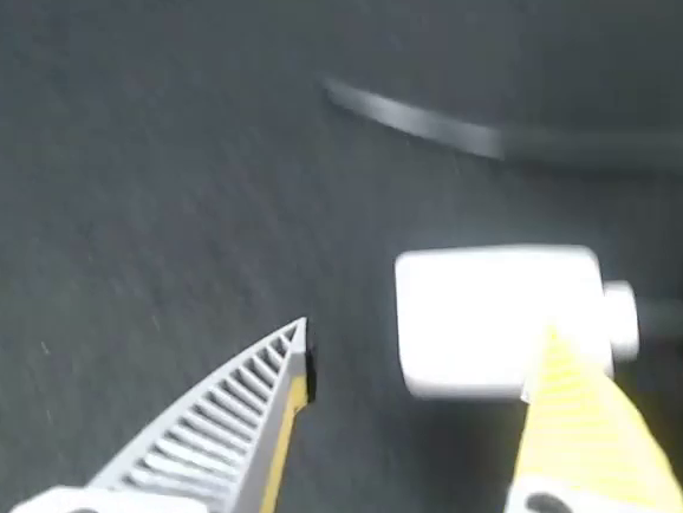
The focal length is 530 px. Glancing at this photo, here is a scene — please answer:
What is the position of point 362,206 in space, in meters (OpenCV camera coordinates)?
(0.008, -0.019, 0.197)

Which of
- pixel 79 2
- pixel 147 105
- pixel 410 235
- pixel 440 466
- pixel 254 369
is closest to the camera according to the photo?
pixel 254 369

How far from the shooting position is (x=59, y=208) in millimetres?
254

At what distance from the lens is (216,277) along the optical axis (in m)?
0.210

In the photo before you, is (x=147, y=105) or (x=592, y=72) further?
(x=147, y=105)

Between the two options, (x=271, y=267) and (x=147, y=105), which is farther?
(x=147, y=105)

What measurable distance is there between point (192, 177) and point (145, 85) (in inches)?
2.42

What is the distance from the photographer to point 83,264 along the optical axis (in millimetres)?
237

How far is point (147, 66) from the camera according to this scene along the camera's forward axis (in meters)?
0.259

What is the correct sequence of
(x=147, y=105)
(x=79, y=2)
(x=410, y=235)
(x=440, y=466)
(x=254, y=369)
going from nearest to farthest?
1. (x=254, y=369)
2. (x=440, y=466)
3. (x=410, y=235)
4. (x=147, y=105)
5. (x=79, y=2)

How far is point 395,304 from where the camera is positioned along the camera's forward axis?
181 millimetres

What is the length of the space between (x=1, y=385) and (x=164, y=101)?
0.143 meters

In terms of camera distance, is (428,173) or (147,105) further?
(147,105)

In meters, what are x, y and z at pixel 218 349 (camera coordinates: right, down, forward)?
(-0.046, 0.035, 0.200)

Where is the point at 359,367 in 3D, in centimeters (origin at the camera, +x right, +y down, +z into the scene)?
(0.6, 3.7, 17.9)

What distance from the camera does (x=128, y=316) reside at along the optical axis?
219 mm

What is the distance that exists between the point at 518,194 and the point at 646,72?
0.182 feet

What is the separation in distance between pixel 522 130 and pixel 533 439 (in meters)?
0.119

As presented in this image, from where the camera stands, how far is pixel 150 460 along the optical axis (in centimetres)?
8.7

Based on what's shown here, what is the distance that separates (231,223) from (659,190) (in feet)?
0.497

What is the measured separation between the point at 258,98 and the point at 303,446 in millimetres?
142

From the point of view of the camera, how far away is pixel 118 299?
22.3 centimetres

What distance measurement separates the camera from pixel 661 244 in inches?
6.15
